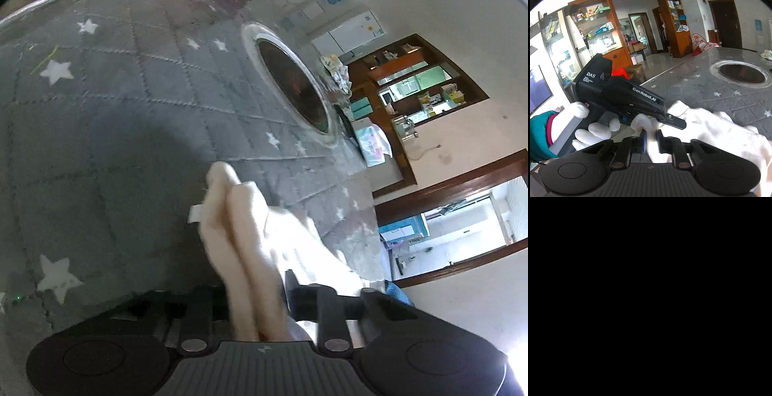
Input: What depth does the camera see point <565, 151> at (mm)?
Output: 116 mm.
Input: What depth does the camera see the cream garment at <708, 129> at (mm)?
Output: 183 mm.
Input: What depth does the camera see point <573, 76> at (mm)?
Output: 1308 mm.
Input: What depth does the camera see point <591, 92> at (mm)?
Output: 148 mm.
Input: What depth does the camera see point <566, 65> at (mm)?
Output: 1188 mm.
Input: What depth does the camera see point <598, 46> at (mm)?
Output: 1803 mm.
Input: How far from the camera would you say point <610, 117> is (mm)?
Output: 163 mm.
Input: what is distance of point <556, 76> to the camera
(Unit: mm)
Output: 1127 mm.
